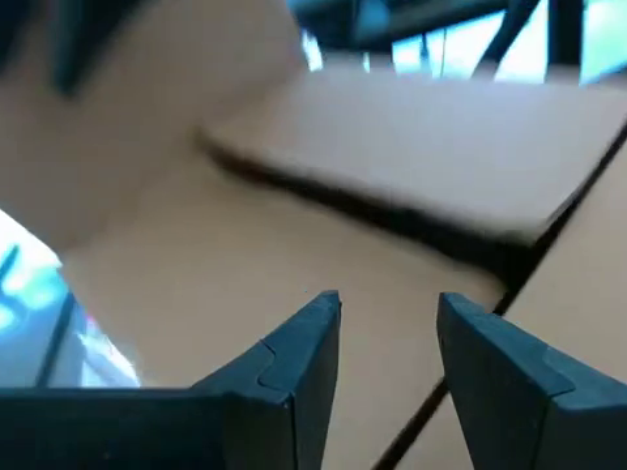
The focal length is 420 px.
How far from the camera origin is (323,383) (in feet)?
0.257

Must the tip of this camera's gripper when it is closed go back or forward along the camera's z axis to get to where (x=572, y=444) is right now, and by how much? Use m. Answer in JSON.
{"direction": "back", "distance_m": 0.059}

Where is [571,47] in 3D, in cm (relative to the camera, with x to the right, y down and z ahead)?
(34.3, -25.0, 53.0)

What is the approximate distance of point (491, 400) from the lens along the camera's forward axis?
0.071 metres

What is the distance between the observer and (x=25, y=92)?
0.846ft

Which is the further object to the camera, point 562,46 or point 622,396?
point 562,46

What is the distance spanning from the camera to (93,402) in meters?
0.037

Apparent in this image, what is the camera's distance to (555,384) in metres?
0.058

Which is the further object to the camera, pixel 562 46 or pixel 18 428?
pixel 562 46

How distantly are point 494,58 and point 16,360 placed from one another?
93.75 inches

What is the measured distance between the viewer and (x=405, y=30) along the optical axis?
56.3 centimetres

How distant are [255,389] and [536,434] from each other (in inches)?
1.60

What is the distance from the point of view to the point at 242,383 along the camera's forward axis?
6.2 cm

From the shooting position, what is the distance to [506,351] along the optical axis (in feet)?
0.225

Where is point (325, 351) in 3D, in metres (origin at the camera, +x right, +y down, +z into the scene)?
(0.003, 0.022, 0.080)

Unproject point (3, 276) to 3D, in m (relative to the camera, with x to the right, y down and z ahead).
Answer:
(-1.846, 0.247, 2.687)

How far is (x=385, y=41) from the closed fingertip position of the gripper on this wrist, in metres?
0.557

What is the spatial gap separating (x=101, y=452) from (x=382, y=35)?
621 mm

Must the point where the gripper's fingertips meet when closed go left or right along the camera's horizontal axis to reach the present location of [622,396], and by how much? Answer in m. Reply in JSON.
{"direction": "right", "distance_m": 0.022}

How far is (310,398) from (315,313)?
0.076 feet

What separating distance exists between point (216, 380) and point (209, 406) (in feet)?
0.095

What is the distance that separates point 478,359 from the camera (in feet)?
0.251

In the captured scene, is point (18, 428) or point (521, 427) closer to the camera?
point (18, 428)

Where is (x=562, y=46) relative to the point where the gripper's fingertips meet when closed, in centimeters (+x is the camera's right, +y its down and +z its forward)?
(31.1, -27.2, 42.4)

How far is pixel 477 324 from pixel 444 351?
1.9 cm

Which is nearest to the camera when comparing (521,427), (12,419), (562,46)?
(12,419)

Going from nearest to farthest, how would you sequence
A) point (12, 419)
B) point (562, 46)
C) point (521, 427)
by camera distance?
point (12, 419) → point (521, 427) → point (562, 46)
